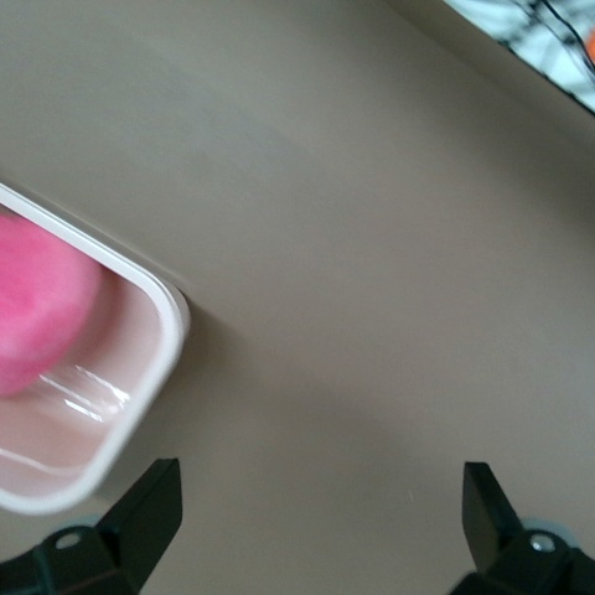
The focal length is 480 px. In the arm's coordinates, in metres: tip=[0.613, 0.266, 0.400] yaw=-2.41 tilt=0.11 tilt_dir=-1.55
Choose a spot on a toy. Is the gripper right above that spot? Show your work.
Toy: pixel (15, 304)
Going straight down, the gripper lands at: (322, 339)
Offset right in the picture ≈ -0.299 m
Offset up in the picture ≈ 0.048 m
Picture right, in the arm's axes = (cos(yaw), sin(yaw)) = (cos(-2.41), sin(-2.41)) = (-0.744, -0.668)
Picture up, in the arm's axes = (-sin(yaw), cos(yaw)) = (0.668, -0.744)
Move = offset right × picture right + offset up × picture up = -0.299 × (-0.744, -0.668) + 0.048 × (0.668, -0.744) = (0.255, 0.164) m
New position = tip + move = (0.613, 0.266) + (0.255, 0.164) = (0.868, 0.430) m
Distance to move = √(0.255² + 0.164²) = 0.303 m
Lined up (within 0.02 m)? 0.303 ≥ 0.02, so no
